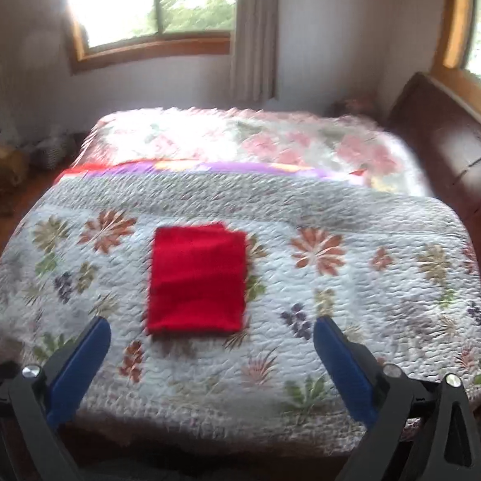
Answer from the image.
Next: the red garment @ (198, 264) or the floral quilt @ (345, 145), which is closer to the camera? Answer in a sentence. Of the red garment @ (198, 264) and the floral quilt @ (345, 145), the one in front from the camera's view is the red garment.
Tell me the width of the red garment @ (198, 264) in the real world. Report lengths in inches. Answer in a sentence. Side to side, the width of the red garment @ (198, 264) is about 9.0 in.
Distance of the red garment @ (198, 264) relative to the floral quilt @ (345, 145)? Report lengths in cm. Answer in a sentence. Measured point to point, the floral quilt @ (345, 145) and the red garment @ (198, 264) are 114.0 cm apart.
